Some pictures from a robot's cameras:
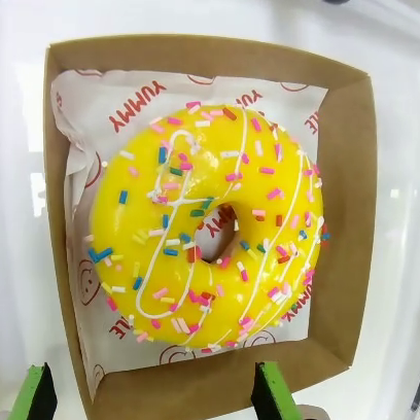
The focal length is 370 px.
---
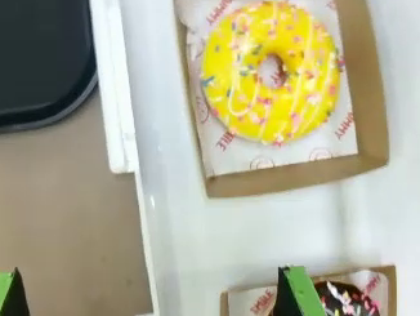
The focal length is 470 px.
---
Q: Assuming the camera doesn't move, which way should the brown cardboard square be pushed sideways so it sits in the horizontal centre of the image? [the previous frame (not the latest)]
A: Right
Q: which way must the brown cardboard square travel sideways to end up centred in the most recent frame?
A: Left
